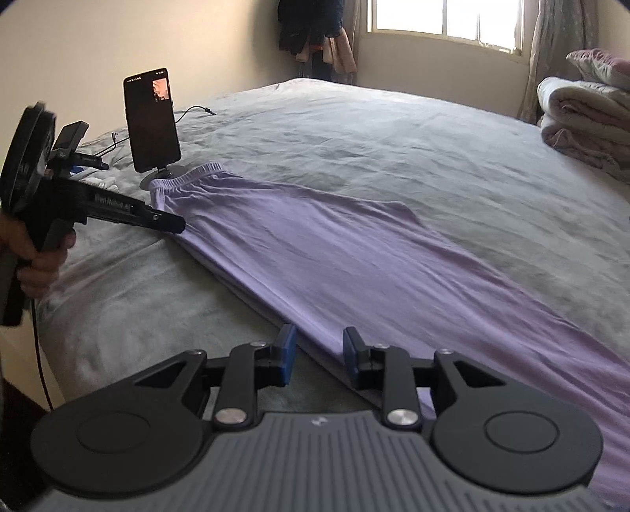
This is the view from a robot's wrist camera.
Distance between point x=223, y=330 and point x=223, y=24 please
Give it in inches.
93.7 in
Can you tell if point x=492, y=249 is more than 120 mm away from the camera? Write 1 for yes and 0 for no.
1
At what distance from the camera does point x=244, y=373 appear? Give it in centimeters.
7.6 cm
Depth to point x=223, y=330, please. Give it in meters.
0.192 m
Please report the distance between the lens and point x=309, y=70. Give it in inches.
92.8 in
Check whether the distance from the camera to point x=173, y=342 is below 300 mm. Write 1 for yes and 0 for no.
1
